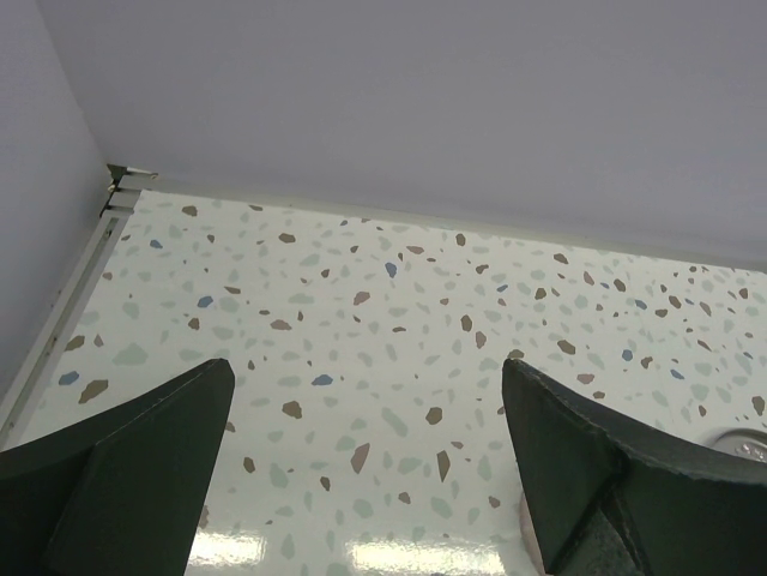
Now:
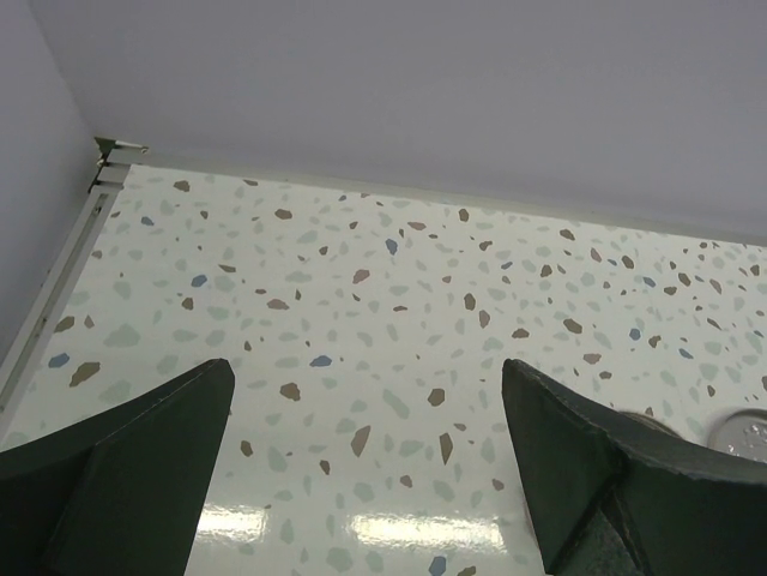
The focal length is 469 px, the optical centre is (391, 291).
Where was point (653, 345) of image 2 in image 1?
[645, 365]
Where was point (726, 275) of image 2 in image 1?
[716, 298]
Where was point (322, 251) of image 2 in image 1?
[324, 274]
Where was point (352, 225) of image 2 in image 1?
[353, 248]
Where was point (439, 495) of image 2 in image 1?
[436, 511]
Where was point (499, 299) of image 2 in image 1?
[495, 320]
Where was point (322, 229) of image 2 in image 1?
[324, 253]
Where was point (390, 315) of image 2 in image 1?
[389, 335]
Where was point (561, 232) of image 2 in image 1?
[555, 256]
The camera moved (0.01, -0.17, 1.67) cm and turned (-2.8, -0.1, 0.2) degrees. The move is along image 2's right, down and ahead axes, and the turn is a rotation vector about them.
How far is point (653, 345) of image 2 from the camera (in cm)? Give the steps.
Match in image 1: (645, 365)
Lens distortion: small
Corrected for the turn = (645, 365) rotated by (2.8, 0.1, -0.2) degrees = (645, 341)
Parallax in x = 645 − 653 = -8 px, too small to triangulate
Depth ≈ 49.5 cm
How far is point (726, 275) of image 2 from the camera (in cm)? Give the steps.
Match in image 1: (716, 298)
Lens distortion: small
Corrected for the turn = (716, 298) rotated by (2.8, 0.1, -0.2) degrees = (717, 274)
Parallax in x = 717 − 726 = -9 px, too small to triangulate
Depth ≈ 56.6 cm
